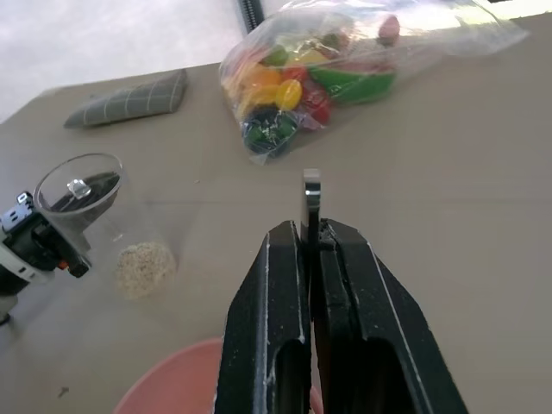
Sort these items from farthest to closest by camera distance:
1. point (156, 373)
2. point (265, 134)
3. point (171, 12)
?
point (171, 12)
point (265, 134)
point (156, 373)

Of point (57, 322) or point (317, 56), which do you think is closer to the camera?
point (57, 322)

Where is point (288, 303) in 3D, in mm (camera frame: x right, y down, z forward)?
(3, 17, 60)

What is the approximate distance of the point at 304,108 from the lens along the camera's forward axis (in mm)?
390

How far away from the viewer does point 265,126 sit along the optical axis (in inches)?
15.38

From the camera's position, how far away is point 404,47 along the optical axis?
17.10 inches

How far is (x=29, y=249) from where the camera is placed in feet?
0.892

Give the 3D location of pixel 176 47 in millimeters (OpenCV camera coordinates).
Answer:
(-247, -405, 869)

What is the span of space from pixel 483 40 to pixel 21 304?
59.5cm

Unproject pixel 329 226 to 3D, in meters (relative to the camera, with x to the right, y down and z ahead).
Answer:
(0.014, 0.005, 0.085)

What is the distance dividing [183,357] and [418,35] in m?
0.458

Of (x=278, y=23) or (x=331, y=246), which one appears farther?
(x=278, y=23)

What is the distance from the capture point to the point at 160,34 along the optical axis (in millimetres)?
855

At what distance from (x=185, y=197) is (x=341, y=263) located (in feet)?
1.155

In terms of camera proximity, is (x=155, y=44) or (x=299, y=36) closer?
(x=299, y=36)

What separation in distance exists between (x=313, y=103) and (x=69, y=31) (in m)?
0.854

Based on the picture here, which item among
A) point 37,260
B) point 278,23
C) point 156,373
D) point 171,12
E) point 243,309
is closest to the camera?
point 243,309

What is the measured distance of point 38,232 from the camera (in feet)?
0.901

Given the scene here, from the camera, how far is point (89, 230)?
0.890 ft

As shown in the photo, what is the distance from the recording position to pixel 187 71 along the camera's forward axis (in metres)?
0.683

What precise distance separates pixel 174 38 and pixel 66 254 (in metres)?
0.738

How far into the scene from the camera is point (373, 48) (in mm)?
448

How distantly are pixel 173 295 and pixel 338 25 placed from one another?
400mm
